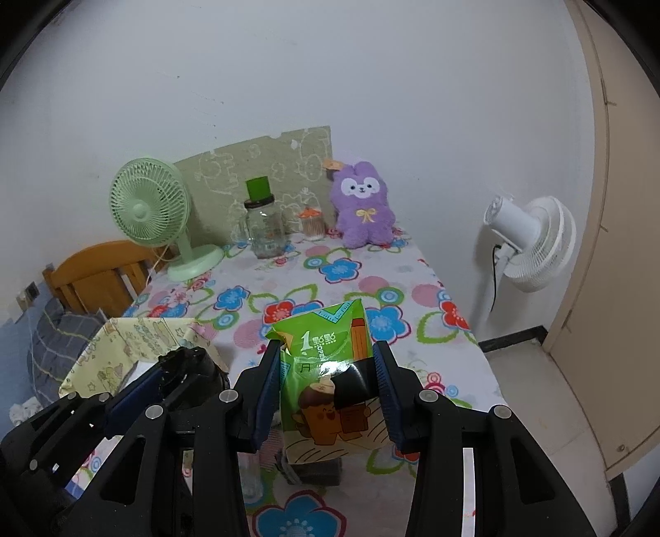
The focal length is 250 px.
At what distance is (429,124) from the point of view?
1.798 feet

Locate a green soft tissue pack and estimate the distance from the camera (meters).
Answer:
[326,372], 0.103 meters

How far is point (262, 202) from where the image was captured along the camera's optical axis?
52.5cm

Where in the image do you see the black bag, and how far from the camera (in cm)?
(182, 368), 11.1 cm

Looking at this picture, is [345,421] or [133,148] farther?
[133,148]

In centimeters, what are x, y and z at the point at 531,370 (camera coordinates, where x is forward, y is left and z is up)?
(92.4, -102.8, -44.3)

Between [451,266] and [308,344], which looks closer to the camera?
[308,344]

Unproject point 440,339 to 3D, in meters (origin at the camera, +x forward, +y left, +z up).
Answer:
(0.317, -0.153, -0.077)

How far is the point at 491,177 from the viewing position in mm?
616

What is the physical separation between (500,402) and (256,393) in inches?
10.99

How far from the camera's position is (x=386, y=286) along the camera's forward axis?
43.7 cm

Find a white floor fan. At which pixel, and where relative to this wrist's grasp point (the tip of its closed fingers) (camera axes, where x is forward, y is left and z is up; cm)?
(532, 244), offset (38.2, -54.6, 14.0)

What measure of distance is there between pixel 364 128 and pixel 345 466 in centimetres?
68.3

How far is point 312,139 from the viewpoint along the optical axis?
22.69 inches

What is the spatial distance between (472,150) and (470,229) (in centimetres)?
25.3

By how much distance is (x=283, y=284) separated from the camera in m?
0.488

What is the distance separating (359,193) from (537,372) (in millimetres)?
1235

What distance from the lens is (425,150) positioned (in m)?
0.589

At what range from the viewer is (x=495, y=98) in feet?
1.554
